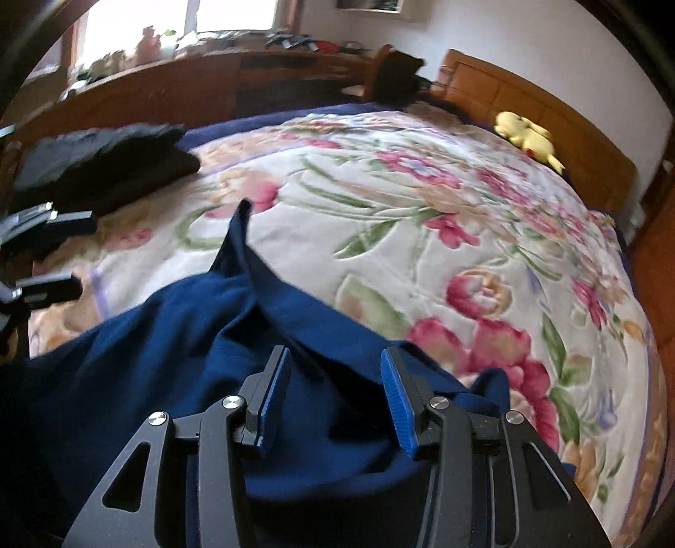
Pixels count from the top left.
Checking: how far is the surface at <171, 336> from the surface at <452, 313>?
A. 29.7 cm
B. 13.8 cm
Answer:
A.
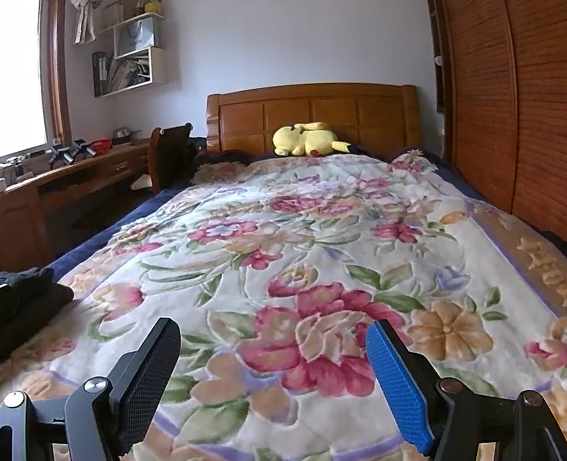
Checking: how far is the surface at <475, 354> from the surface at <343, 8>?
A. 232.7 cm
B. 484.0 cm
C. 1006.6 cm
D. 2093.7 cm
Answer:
A.
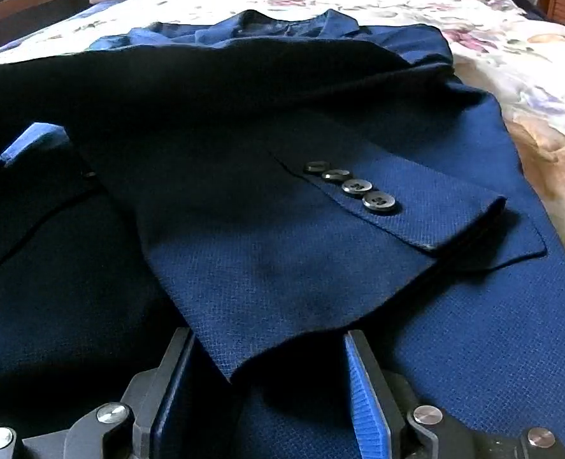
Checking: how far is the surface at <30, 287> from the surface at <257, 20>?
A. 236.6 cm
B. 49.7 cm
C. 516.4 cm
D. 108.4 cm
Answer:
B.
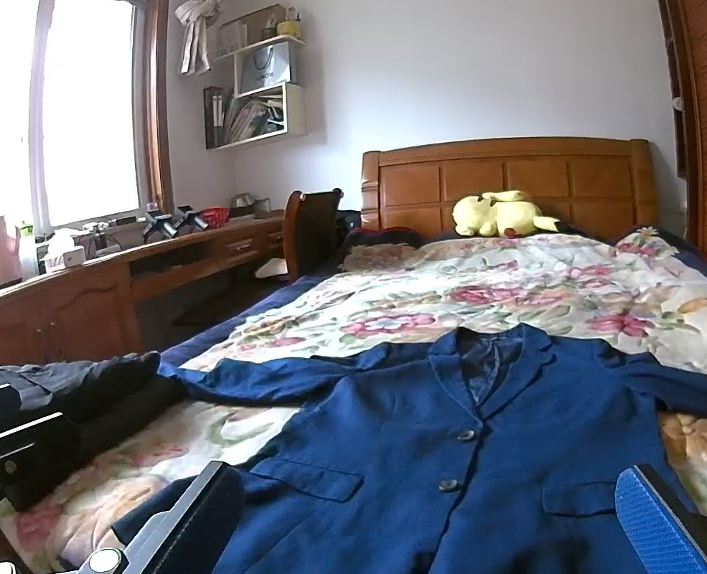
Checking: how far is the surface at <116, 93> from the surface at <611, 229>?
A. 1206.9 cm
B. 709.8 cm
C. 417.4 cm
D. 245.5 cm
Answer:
D.
